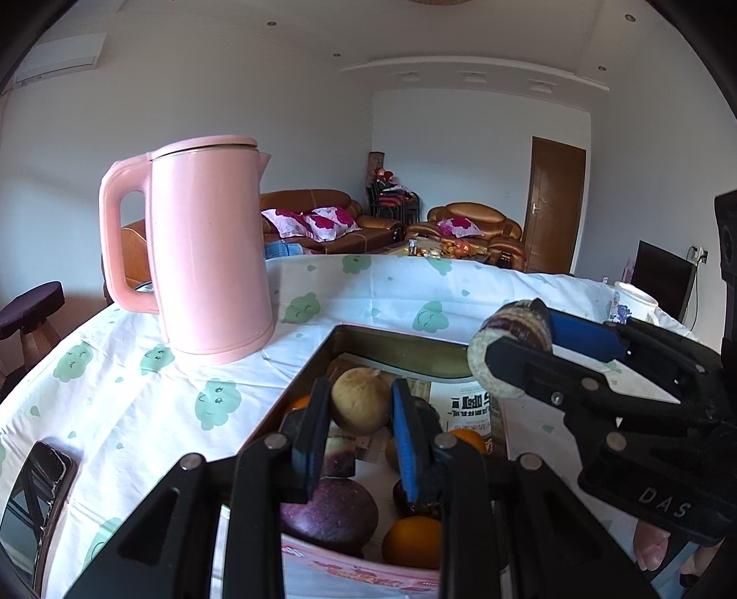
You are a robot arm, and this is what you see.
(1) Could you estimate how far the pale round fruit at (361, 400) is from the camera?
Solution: 0.10 m
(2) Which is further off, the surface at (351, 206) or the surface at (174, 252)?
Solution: the surface at (351, 206)
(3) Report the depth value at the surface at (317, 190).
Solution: 3.22 m
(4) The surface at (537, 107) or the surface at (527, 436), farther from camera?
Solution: the surface at (537, 107)
